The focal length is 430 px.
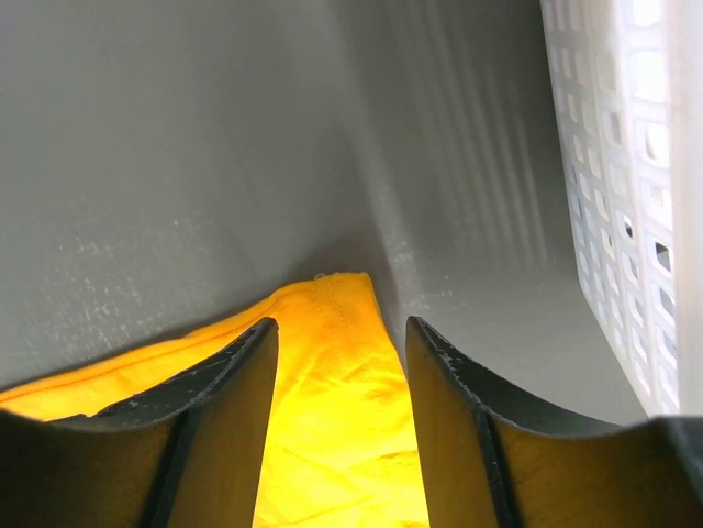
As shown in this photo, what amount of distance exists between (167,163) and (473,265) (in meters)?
0.11

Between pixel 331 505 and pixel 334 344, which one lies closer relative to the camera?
pixel 334 344

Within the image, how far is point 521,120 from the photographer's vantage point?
0.446 feet

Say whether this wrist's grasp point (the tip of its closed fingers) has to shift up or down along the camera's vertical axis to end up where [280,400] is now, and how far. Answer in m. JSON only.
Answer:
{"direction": "down", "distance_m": 0.032}

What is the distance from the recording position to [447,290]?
15.8 cm

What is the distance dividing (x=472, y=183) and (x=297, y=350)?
0.09m

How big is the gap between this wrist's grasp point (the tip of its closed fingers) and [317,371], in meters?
0.03

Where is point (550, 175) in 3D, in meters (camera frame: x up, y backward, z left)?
(0.031, -0.144, -0.067)

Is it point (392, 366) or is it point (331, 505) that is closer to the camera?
point (392, 366)

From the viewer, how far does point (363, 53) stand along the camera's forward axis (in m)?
0.12

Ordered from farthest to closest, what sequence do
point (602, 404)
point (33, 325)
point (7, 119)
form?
point (602, 404), point (33, 325), point (7, 119)

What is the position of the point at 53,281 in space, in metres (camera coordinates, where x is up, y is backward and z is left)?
(-0.004, -0.143, 0.100)

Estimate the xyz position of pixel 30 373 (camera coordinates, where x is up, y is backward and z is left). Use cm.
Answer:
(-3.9, -15.6, 11.8)

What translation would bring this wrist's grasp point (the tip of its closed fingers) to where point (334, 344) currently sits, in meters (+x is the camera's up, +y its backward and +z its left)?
(-0.008, -0.010, 0.003)

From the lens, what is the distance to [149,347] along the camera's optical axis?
15.6cm

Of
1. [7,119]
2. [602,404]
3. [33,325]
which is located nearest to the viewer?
[7,119]

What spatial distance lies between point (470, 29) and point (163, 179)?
0.10 metres

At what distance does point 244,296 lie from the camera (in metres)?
0.15

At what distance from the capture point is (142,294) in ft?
0.48

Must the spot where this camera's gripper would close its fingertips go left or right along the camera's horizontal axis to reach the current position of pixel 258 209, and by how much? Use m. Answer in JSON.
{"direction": "left", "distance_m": 0.026}

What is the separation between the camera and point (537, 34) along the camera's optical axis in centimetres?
12.6

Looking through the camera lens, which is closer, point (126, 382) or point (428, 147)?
point (428, 147)

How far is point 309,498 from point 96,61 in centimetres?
18.6

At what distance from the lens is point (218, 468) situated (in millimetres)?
79

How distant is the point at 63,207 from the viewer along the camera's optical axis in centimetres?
13.4

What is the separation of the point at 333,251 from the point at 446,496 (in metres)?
0.08
